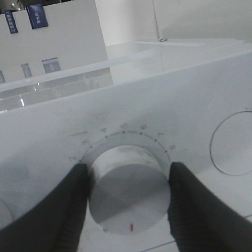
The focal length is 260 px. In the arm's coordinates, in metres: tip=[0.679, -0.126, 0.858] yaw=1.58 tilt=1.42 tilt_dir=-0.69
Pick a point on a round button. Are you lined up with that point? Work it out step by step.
Round button: pixel (241, 143)
Going straight down, the gripper lands at: (126, 184)
Gap right in the image ≈ -0.007 m, after correcting for the viewing angle (in raw pixels, the point is right of the landing spot)
Gap up in the image ≈ -0.009 m, after correcting for the viewing angle (in raw pixels, the point is above the landing spot)
Image right, in the arm's axes = (cos(yaw), sin(yaw)) = (cos(1.58), sin(1.58)) = (-0.009, 1.000)
Image up, in the arm's axes = (-sin(yaw), cos(yaw)) = (-1.000, -0.009)
Move = gap right · image right + gap up · image up = -0.007 · (-0.009, 1.000) + (-0.009) · (-1.000, -0.009) = (0.009, -0.007) m
New position = tip + move = (0.679, -0.126) + (0.009, -0.007) = (0.688, -0.133) m
Distance to move = √(0.009² + (-0.007)²) = 0.011 m
Lined up (within 0.02 m)? 0.011 < 0.02, so yes
